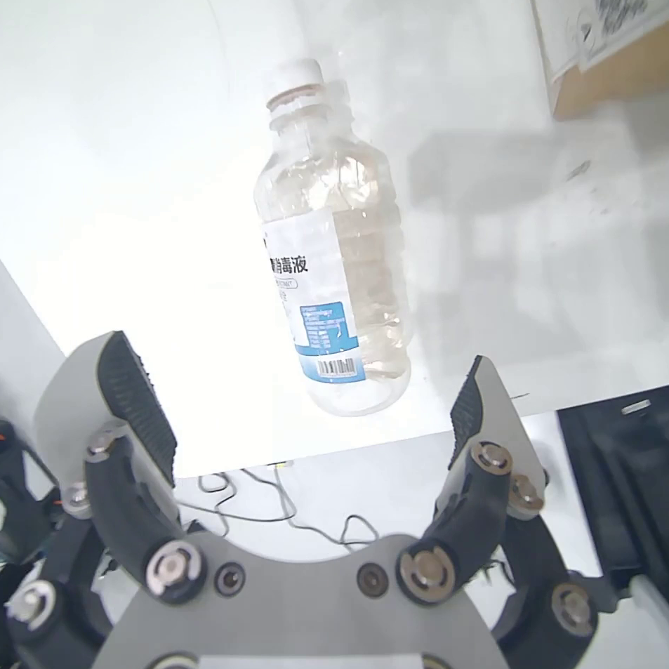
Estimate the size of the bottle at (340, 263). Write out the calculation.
True size ≈ 17.8 cm
Edges: (292, 63), (376, 411)
Size in pixels = √((376 - 292)² + (411 - 63)²) = 358 px
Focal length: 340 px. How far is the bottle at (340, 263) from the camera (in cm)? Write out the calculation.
Depth = focal length × true size / size in pixels = 340 × 17.8 / 358 = 16.9 cm
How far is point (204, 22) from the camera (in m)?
0.19
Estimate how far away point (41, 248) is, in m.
0.29
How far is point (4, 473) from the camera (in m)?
1.39
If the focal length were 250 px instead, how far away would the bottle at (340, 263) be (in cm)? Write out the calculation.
Depth = focal length × true size / size in pixels = 250 × 17.8 / 358 = 12.4 cm
